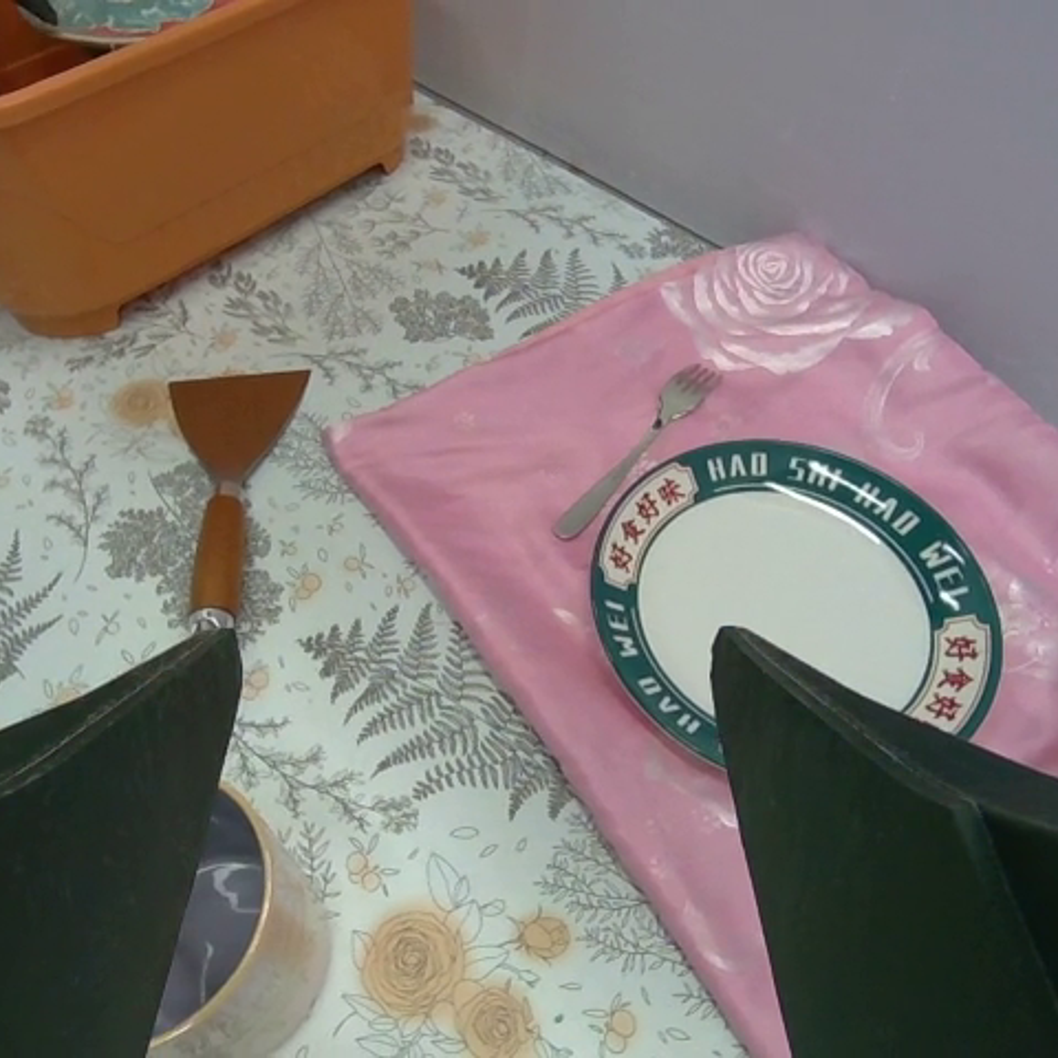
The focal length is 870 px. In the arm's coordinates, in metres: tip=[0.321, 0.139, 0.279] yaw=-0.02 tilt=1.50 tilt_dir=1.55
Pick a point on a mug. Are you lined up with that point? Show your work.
Mug: pixel (252, 942)
Spot straight below the gripper: (481, 953)
Gap right in the picture: about -0.067 m
Gap up in the picture: about -0.019 m
Picture right, in the arm's axes = (cos(yaw), sin(yaw)) = (cos(-0.02), sin(-0.02)) = (1.000, -0.020)
Picture up, in the arm's axes = (-sin(yaw), cos(yaw)) = (0.020, 1.000)
Move = gap right * picture right + gap up * picture up = -0.067 * (1.000, -0.020) + (-0.019) * (0.020, 1.000) = (-0.067, -0.018) m
New position = tip + move = (0.321, 0.139) + (-0.067, -0.018) = (0.254, 0.121) m
Distance to move = sqrt((-0.067)^2 + (-0.018)^2) = 0.069 m
Lined up (within 0.02 m)? 0.069 >= 0.02, so no
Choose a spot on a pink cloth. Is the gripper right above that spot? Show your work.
Pink cloth: pixel (468, 468)
Spot straight below the gripper: (481, 953)
Gap right in the picture: about -0.007 m
Gap up in the picture: about 0.252 m
Picture right, in the arm's axes = (cos(yaw), sin(yaw)) = (cos(-0.02), sin(-0.02)) = (1.000, -0.020)
Picture up, in the arm's axes = (-sin(yaw), cos(yaw)) = (0.020, 1.000)
Move = gap right * picture right + gap up * picture up = -0.007 * (1.000, -0.020) + 0.252 * (0.020, 1.000) = (-0.002, 0.252) m
New position = tip + move = (0.321, 0.139) + (-0.002, 0.252) = (0.319, 0.391) m
Distance to move = sqrt((-0.002)^2 + 0.252^2) = 0.252 m
Lined up (within 0.02 m)? 0.252 >= 0.02, so no
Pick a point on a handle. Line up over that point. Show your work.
Handle: pixel (219, 567)
Spot straight below the gripper: (481, 953)
Gap right in the picture: about -0.134 m
Gap up in the picture: about 0.175 m
Picture right, in the arm's axes = (cos(yaw), sin(yaw)) = (cos(-0.02), sin(-0.02)) = (1.000, -0.020)
Picture up, in the arm's axes = (-sin(yaw), cos(yaw)) = (0.020, 1.000)
Move = gap right * picture right + gap up * picture up = -0.134 * (1.000, -0.020) + 0.175 * (0.020, 1.000) = (-0.131, 0.178) m
New position = tip + move = (0.321, 0.139) + (-0.131, 0.178) = (0.190, 0.317) m
Distance to move = sqrt((-0.131)^2 + 0.178^2) = 0.221 m
Lined up to begin with (within 0.02 m)? 0.221 >= 0.02, so no
